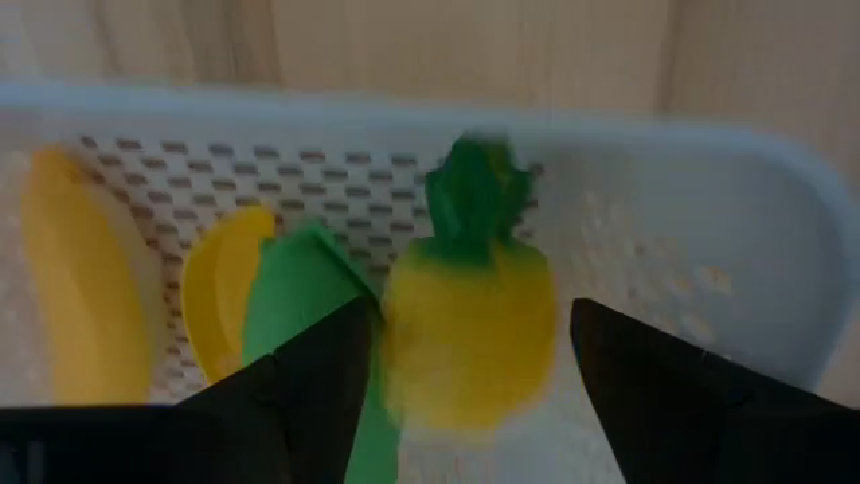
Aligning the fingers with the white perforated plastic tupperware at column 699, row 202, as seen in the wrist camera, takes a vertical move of 20 millimeters up.
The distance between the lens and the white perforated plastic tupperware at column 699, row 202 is 145 millimeters.
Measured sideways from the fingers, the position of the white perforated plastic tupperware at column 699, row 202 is 79 millimeters to the right.
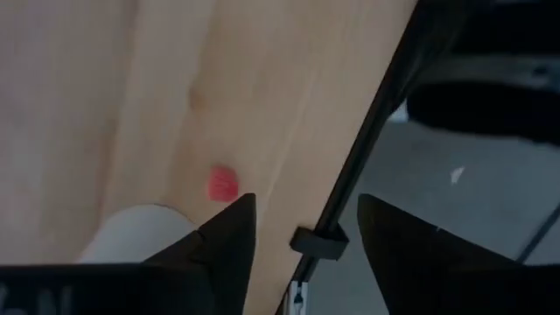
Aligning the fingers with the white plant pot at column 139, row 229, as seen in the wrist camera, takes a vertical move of 70 millimeters down.
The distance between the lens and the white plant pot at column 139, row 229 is 219 millimeters.
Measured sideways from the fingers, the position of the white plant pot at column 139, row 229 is 121 millimeters to the left.
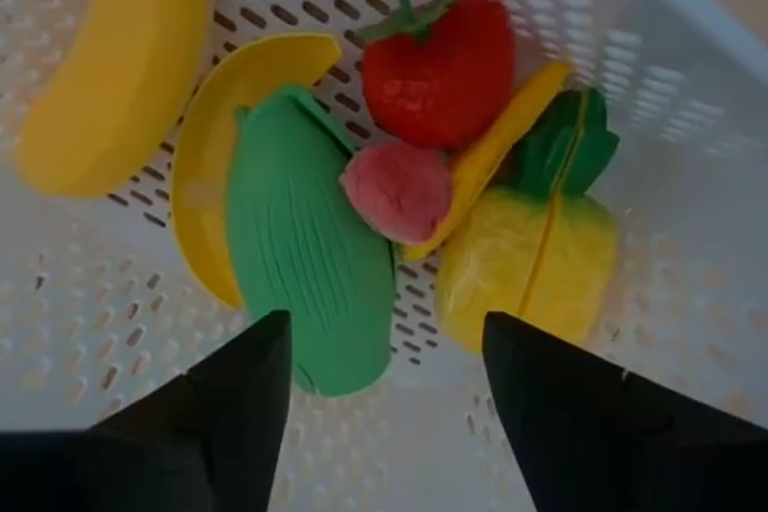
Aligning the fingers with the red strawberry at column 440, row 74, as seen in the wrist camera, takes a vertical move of 55 millimeters up.
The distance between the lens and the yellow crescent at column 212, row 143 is 146 millimeters.
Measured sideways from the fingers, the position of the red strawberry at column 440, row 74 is 14 millimeters to the right.
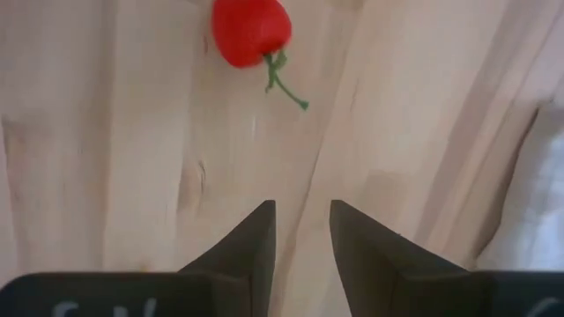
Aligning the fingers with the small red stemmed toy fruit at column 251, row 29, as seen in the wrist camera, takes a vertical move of 67 millimeters up.
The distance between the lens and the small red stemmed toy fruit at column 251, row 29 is 140 millimeters.
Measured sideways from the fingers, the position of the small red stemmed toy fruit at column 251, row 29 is 25 millimeters to the left.
